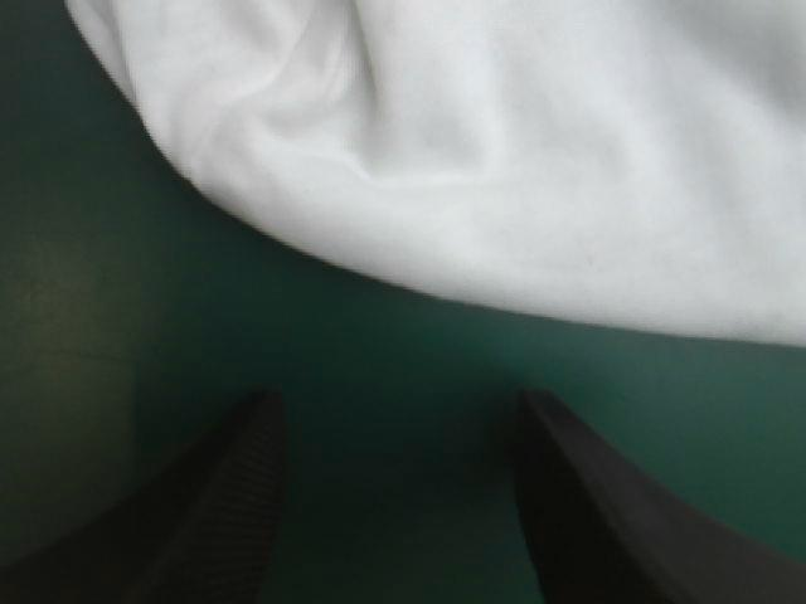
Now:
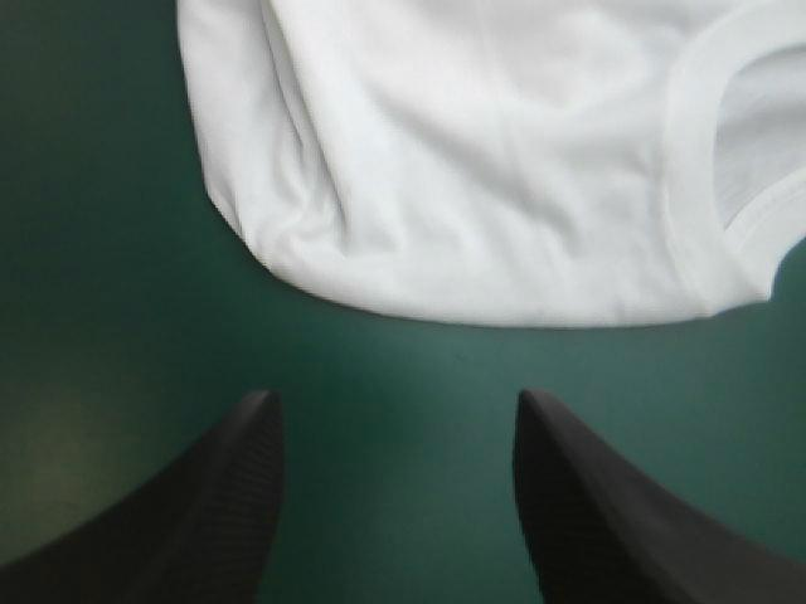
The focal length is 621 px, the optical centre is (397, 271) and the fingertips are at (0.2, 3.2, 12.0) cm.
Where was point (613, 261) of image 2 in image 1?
out of view
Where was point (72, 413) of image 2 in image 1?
out of view
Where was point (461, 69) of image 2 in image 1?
out of view
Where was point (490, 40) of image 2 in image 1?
out of view
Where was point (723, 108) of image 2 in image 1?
out of view
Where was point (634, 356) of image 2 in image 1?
out of view
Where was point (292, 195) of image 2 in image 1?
[261, 27]
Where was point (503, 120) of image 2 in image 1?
out of view
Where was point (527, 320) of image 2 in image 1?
[741, 330]
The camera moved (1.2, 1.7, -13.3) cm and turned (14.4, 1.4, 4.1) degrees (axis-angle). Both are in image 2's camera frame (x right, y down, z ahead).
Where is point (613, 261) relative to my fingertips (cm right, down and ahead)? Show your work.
Same point in image 1: out of view, so can't triangulate
Depth by eye ≈ 24.9 cm
Right of the camera = (x - centre x) × depth / focal length = (613 - 397) × 24.9 / 621 = 8.7 cm
Down from the camera = (y - centre y) × depth / focal length = (261 - 271) × 24.9 / 621 = -0.4 cm
From the fingertips = (right, down, depth) - fingertips = (8.7, -0.4, 24.9) - (0.2, 3.2, 12.0) = (8.5, -3.6, 12.9) cm
Would the fingertips close on that exact spot? no
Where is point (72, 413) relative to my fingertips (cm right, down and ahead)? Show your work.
Same point in image 1: out of view, so can't triangulate
Depth by eye ≈ 23.6 cm
Right of the camera ≈ -12.2 cm
Down from the camera ≈ 5.4 cm
From the fingertips = (right, down, depth) - fingertips = (-12.2, 5.4, 23.6) - (0.2, 3.2, 12.0) = (-12.4, 2.2, 11.6) cm
Would the fingertips close on that exact spot? no
